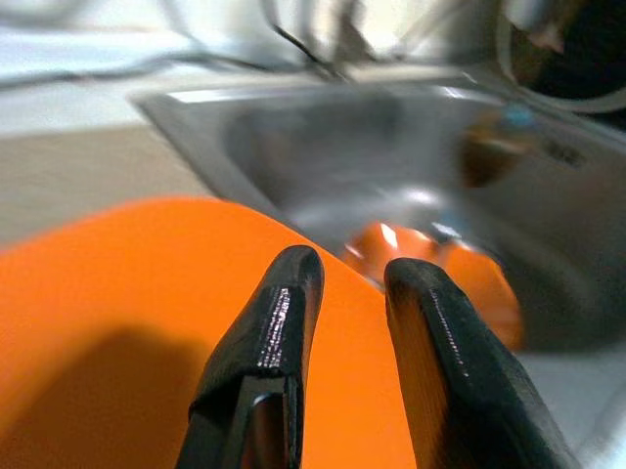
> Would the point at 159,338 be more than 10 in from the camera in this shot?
no
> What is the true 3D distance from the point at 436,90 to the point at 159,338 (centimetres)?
Approximately 54.3 cm.
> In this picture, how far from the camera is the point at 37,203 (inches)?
Around 8.6 in.
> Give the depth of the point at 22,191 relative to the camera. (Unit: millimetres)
Looks like 225 mm.
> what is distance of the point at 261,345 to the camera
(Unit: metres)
0.063 m from the camera.
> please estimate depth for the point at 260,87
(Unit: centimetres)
It's 42.8 cm away.
